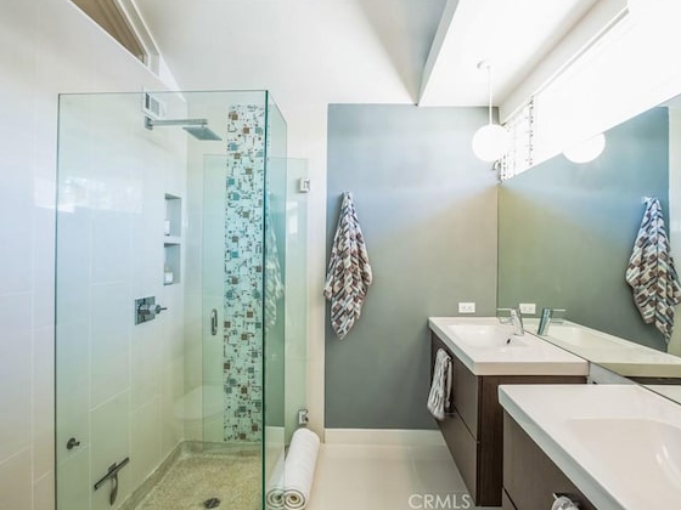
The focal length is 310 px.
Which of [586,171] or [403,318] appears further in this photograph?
[403,318]

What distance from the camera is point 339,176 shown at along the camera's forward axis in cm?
233

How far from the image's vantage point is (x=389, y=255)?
232 cm

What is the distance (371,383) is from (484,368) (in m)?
1.07

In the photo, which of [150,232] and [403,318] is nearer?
[150,232]

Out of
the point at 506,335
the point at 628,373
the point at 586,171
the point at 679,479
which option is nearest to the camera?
the point at 679,479

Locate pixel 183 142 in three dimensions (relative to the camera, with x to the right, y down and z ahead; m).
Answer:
(-0.85, -0.61, 1.72)

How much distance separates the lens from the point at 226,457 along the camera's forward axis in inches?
66.8

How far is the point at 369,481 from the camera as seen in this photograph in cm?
195

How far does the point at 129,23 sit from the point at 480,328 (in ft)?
9.35

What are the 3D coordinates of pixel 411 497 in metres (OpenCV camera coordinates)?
(0.42, 1.41, 1.82)

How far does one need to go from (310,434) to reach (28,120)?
2.23 m

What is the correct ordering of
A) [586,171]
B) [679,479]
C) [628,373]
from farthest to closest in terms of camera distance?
[586,171]
[628,373]
[679,479]

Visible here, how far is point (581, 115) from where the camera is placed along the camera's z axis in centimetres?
158

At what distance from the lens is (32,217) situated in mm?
1228

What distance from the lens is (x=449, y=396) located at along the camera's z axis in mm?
1806

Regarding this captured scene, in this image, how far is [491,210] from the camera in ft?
7.56

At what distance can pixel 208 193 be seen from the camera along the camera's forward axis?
1.69 m

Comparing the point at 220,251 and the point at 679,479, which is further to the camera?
the point at 220,251

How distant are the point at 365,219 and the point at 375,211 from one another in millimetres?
91

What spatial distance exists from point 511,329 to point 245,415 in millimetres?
1695

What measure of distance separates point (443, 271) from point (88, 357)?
213cm

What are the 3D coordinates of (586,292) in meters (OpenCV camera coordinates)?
(1.21, 0.18, 1.50)
